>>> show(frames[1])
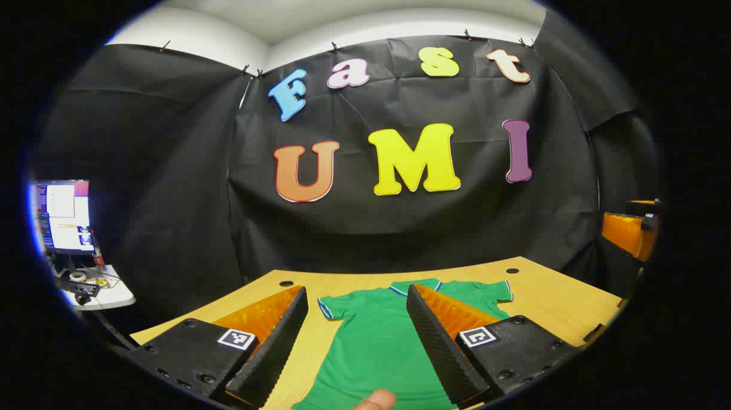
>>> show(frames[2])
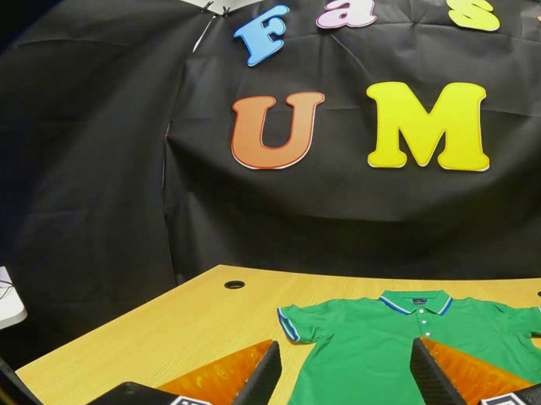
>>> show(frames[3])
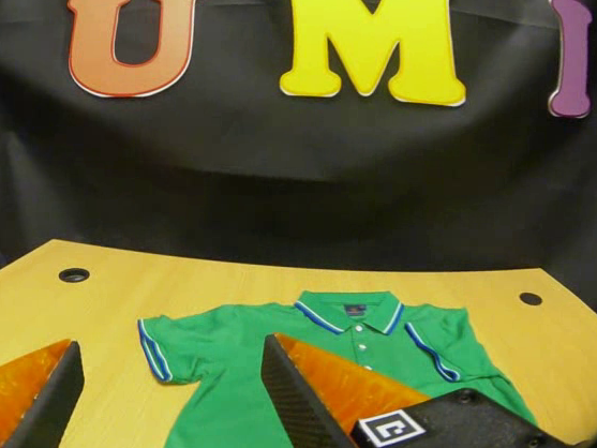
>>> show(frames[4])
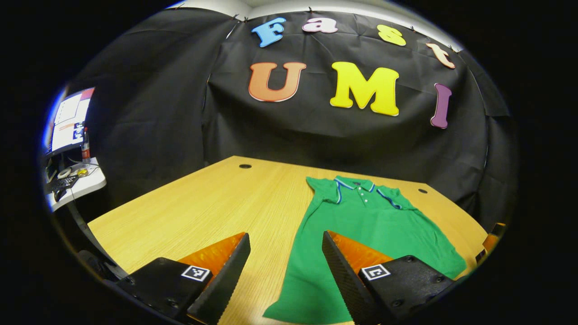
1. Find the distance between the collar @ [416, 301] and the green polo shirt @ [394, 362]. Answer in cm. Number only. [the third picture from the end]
21.3
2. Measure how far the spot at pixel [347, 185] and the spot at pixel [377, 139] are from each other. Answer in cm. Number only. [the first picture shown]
24.4
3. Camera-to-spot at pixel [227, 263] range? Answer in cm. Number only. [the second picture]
88.1
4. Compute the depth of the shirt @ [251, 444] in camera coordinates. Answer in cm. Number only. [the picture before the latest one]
26.5
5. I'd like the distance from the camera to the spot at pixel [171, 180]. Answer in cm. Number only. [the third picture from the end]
89.6
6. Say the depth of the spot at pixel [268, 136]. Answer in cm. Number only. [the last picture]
75.8
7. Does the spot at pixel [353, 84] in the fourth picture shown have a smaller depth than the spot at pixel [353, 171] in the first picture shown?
yes
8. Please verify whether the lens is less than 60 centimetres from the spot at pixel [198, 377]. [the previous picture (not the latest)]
yes
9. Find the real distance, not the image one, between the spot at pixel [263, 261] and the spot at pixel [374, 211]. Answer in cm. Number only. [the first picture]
61.8
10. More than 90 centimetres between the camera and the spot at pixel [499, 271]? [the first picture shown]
no
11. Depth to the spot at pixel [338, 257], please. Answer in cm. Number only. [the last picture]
8.5
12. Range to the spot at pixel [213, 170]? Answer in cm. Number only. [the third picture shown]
62.0
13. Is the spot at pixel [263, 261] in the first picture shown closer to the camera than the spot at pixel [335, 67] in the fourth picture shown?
no
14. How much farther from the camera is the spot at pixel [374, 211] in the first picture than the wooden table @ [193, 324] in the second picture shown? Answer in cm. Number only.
30.5
